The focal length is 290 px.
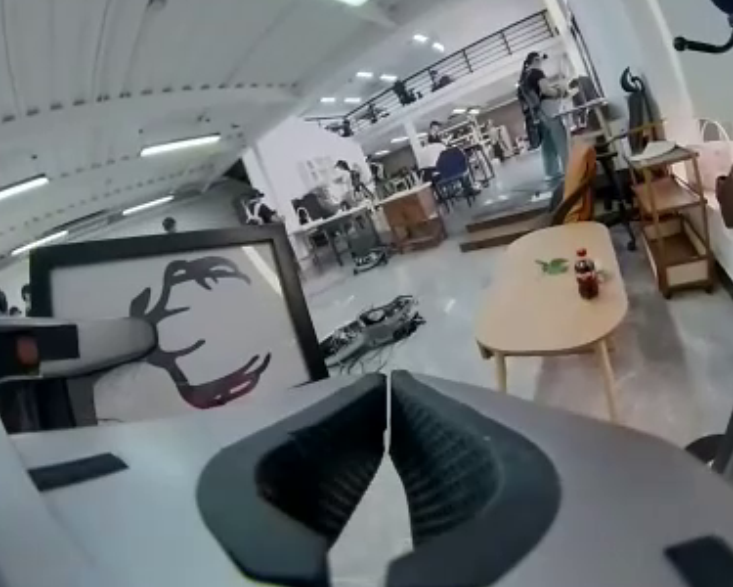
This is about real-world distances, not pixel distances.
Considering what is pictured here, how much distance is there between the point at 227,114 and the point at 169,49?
6.572 ft

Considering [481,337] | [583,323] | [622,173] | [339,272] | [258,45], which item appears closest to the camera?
[583,323]

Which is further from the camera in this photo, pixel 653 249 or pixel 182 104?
pixel 182 104

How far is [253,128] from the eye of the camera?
4444 mm

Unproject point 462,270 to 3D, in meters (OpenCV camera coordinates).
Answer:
(0.869, -0.187, 2.616)

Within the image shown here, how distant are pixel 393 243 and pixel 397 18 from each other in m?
2.933

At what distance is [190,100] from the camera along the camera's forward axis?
2.766 meters

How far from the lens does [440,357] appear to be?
5.544ft

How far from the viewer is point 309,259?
5181 mm

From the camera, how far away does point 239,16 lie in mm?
1842

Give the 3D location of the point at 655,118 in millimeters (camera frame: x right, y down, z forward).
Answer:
(1849, -1009, 1163)

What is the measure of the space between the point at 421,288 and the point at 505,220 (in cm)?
123.7

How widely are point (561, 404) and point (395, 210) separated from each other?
2996 millimetres

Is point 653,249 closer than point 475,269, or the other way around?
point 653,249

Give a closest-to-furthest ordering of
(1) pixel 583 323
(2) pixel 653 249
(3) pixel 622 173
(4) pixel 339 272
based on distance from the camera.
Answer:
(1) pixel 583 323, (2) pixel 653 249, (3) pixel 622 173, (4) pixel 339 272

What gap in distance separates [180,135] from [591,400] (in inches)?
211.45

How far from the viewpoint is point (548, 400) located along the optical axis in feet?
3.663

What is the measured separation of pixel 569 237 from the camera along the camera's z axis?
121.3 centimetres

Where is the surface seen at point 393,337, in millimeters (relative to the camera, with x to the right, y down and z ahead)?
(186, 305, 2065)

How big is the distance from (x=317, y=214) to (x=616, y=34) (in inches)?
178.42

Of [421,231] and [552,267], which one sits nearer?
[552,267]

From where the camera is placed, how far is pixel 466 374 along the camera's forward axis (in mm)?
1464

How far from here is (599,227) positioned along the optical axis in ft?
3.791
